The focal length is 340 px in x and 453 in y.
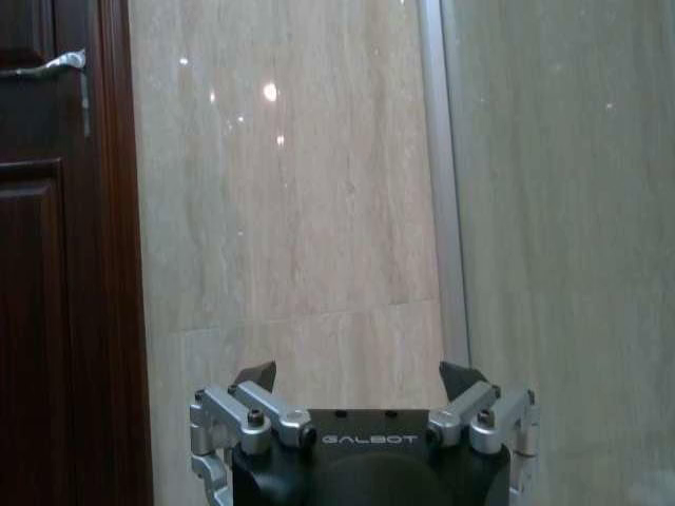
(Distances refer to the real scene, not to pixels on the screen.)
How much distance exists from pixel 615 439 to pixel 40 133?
44.67 inches

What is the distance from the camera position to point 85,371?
0.653m

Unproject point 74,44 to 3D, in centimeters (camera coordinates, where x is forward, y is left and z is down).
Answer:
(66.9, 52.3, -32.0)

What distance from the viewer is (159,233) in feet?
1.881

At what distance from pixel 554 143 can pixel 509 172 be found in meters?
0.102

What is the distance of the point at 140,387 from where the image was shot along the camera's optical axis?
55.0 cm

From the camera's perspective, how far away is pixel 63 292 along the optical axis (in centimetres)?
65.5

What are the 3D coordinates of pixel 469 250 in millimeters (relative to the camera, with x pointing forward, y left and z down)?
(566, -213, -14)

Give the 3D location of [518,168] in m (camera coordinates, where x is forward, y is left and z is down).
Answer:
(0.591, -0.307, -0.122)

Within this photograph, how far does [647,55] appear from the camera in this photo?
630mm

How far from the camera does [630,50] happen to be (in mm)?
628

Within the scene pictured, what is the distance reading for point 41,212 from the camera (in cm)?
65.7

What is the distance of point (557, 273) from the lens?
59.7cm

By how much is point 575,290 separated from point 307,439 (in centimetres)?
63.2

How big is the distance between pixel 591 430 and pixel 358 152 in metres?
0.537

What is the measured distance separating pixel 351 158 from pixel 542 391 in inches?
17.30

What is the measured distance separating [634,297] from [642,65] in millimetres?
321

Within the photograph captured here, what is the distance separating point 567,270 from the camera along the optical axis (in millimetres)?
599
